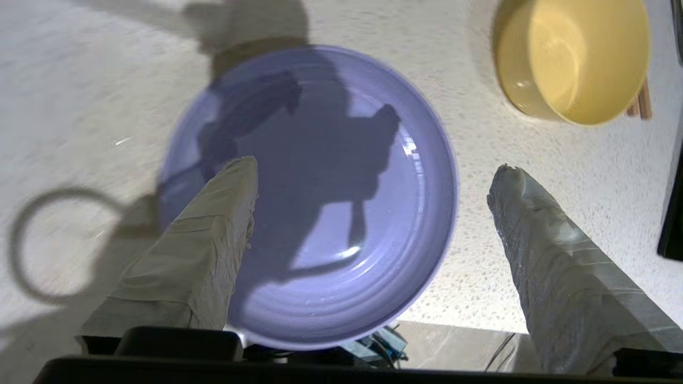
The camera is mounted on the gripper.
### For this image, determine the depth of the point at (331, 322). Give it in metres. Just the number.
0.242

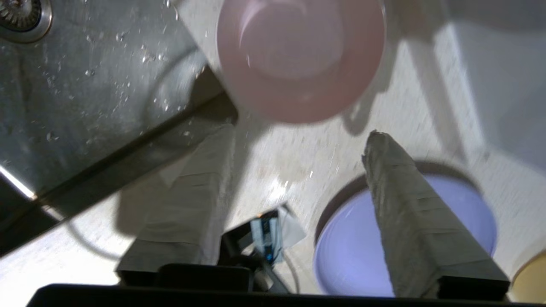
### For this image, determine the depth of the point at (157, 175). Give it in metres. Just the number.
0.277

